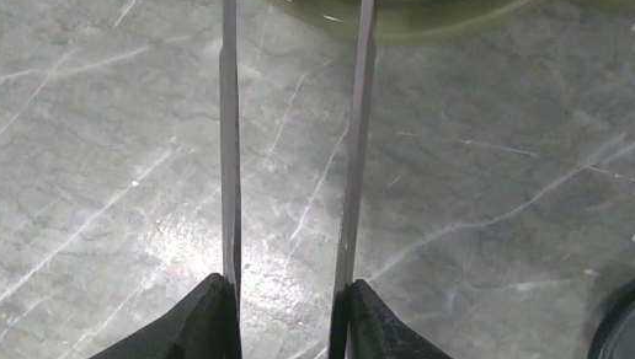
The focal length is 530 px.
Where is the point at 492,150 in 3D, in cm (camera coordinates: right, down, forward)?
(6.5, -1.0, 19.9)

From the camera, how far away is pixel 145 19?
0.672 ft

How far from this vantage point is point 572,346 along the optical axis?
20.9cm

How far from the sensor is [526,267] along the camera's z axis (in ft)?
0.675

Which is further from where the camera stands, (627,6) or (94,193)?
(94,193)

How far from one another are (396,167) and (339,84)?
38 mm

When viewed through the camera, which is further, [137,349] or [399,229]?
[399,229]

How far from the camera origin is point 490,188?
0.202 metres

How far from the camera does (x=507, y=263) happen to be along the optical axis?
0.206m

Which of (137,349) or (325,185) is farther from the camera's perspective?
(325,185)

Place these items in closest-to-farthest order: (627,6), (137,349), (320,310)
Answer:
1. (137,349)
2. (627,6)
3. (320,310)

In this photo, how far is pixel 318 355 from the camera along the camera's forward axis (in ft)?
0.729

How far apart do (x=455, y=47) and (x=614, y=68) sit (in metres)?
0.055

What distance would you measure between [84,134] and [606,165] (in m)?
0.202

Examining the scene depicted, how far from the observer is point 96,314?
23.1cm

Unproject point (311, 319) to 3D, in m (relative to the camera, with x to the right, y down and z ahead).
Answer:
(-0.002, 0.059, 0.220)

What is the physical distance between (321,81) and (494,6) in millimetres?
64

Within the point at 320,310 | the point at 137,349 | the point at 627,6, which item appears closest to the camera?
the point at 137,349

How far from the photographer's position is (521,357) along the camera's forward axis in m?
0.212

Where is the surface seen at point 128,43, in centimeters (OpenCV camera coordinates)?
(-7.2, -5.2, 20.7)

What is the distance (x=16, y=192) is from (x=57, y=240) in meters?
0.026

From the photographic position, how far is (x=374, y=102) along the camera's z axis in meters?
0.201
